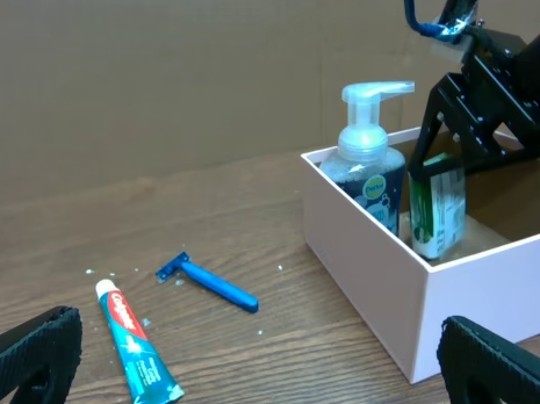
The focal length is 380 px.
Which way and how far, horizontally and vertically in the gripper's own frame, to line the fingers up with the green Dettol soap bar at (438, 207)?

Right 165 millimeters, down 88 millimeters.

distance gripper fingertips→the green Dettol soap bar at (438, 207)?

300 millimeters.

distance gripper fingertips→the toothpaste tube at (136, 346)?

231 millimeters.

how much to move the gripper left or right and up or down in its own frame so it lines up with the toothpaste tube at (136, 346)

Left 94 millimeters, down 159 millimeters.

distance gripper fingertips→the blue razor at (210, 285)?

264 millimeters.

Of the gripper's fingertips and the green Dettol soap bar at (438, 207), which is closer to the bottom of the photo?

The gripper's fingertips.

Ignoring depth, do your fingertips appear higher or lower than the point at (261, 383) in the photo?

Higher.

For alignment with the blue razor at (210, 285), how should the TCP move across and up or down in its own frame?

Left 44 millimeters, down 157 millimeters.

